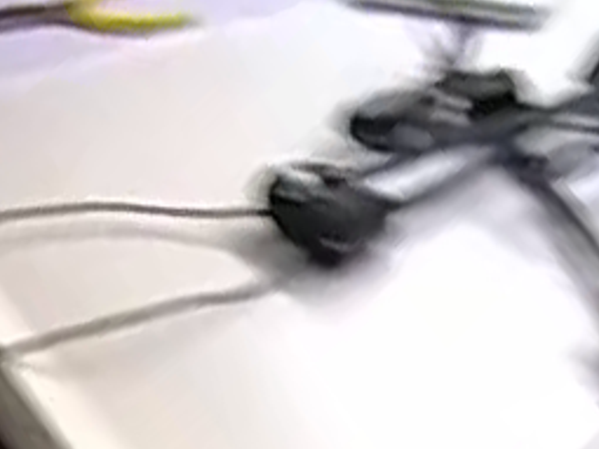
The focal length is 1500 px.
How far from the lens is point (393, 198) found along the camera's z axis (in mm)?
611

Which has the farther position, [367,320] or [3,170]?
[3,170]

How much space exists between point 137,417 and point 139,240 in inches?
3.34

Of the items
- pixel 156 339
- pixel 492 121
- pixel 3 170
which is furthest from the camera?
pixel 3 170

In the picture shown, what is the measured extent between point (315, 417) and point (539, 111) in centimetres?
18.3

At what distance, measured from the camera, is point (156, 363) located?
0.540 m

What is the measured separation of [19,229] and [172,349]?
3.68 inches

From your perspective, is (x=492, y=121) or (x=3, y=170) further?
(x=3, y=170)

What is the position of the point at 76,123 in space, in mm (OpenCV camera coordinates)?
(-115, -52, 765)

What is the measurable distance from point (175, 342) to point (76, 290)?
0.069 metres

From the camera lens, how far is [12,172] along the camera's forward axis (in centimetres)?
76.1

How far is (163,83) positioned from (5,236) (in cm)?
20.6

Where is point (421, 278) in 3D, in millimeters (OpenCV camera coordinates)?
(46, 21, 587)

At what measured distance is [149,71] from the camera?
77.5cm

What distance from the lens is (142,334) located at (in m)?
0.535

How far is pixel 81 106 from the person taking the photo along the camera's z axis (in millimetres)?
765

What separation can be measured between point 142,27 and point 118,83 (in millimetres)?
43

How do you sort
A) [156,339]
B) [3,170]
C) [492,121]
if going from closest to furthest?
[156,339] → [492,121] → [3,170]

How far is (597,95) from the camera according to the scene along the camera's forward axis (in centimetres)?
68.3

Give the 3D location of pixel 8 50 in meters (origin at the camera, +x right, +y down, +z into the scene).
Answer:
(-0.155, -0.093, 0.788)

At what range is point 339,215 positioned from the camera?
586 mm

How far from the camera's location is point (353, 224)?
0.588m
